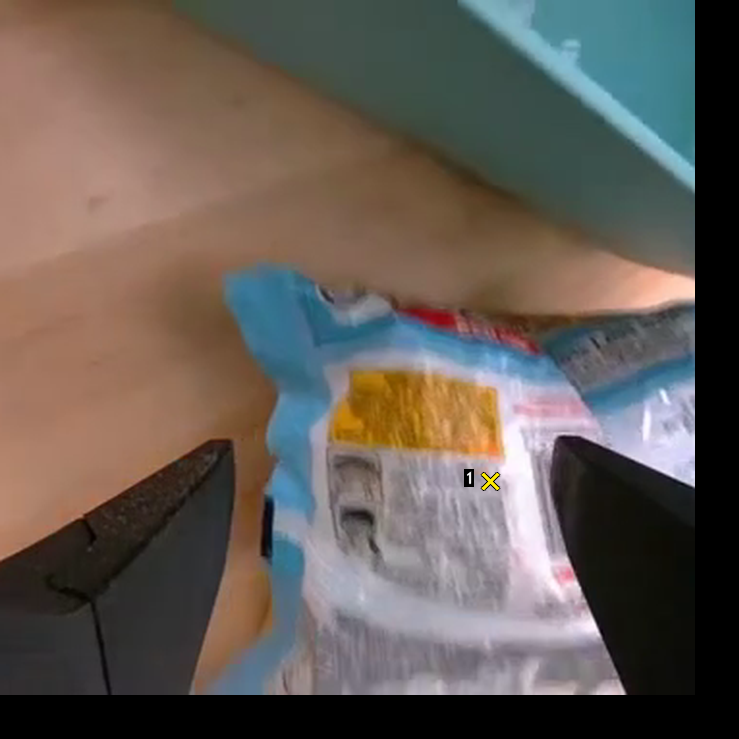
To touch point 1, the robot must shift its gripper 1.9 cm right, 0.9 cm down and 0.8 cm forward.
